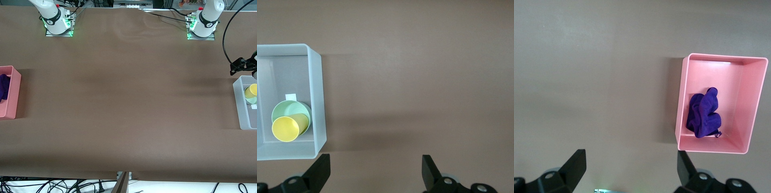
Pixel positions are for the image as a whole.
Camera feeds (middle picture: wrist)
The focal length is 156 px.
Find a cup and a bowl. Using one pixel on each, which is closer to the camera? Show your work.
Cup: at (285, 128), depth ≈ 45.2 cm
Bowl: at (284, 111), depth ≈ 52.5 cm
Compare the depths: 45.2 < 52.5
Closer to the camera: cup
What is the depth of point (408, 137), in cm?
54.7
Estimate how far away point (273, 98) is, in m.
0.527
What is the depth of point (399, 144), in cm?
54.9
